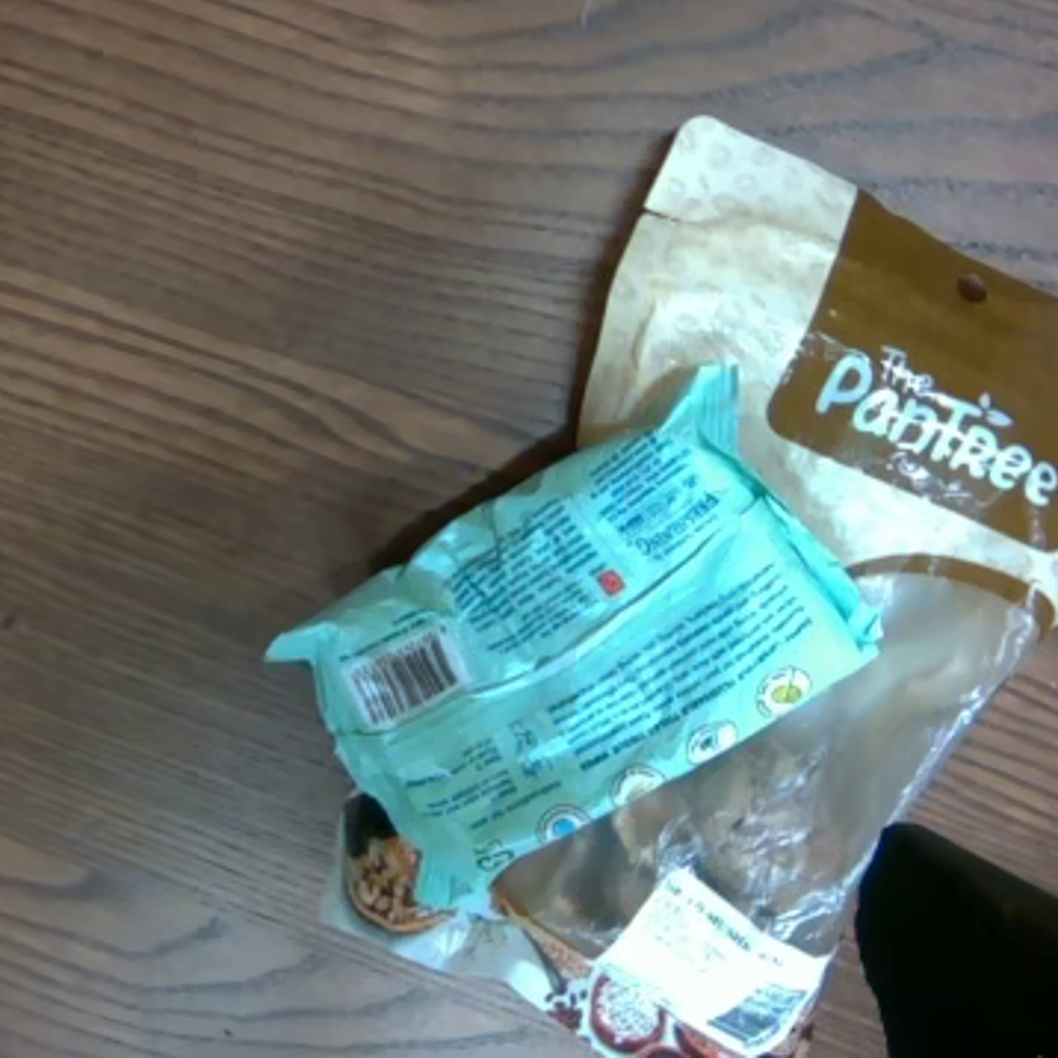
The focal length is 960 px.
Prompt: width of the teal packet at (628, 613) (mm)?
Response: 73 mm

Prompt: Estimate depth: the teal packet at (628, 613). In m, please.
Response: 0.214 m

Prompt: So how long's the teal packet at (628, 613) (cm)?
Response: 11.6 cm

